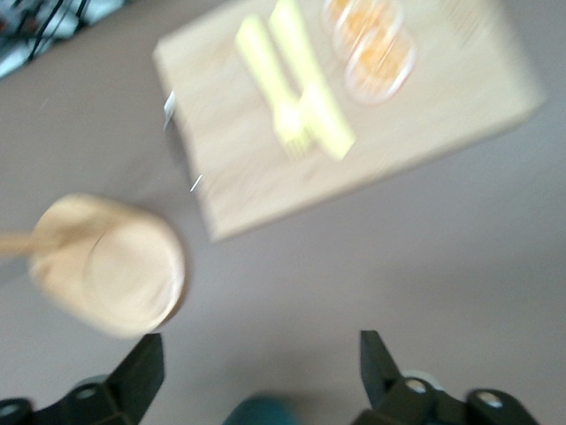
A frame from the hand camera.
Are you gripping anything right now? No, your gripper's black fingers are open with nothing held between them.
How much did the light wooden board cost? Can't tell its price from the photo.
Roughly how far is the spot @ [35, 27] from the surface at [234, 328] in the actual scene? About 48.1 centimetres
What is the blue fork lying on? The fork is yellow, not blue; it's on a pale wooden board.
